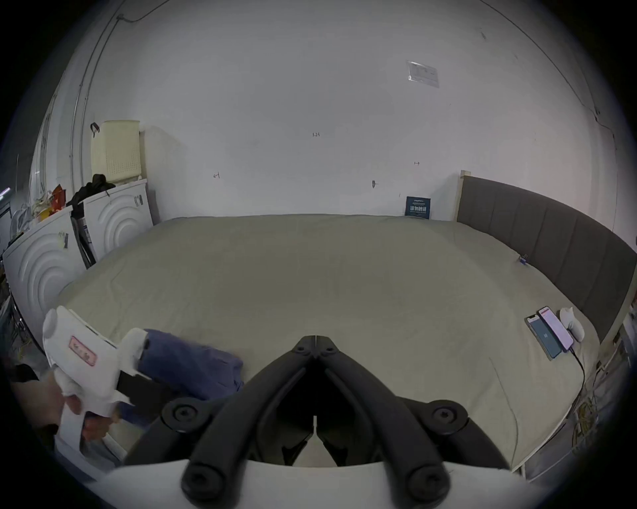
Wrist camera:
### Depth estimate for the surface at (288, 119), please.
It's about 884mm away.

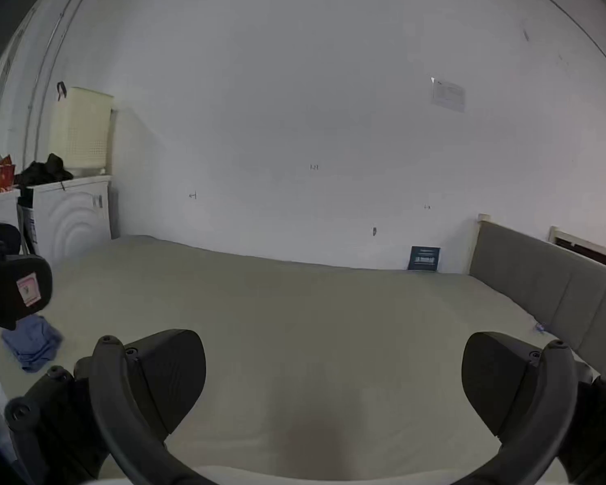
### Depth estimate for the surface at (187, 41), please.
It's about 909mm away.

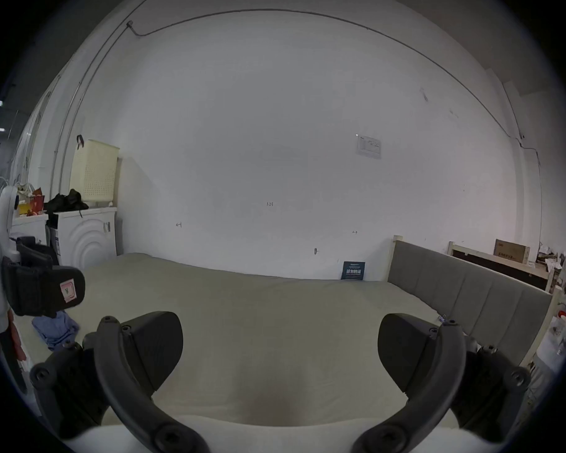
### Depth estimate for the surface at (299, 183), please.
It's about 1132mm away.

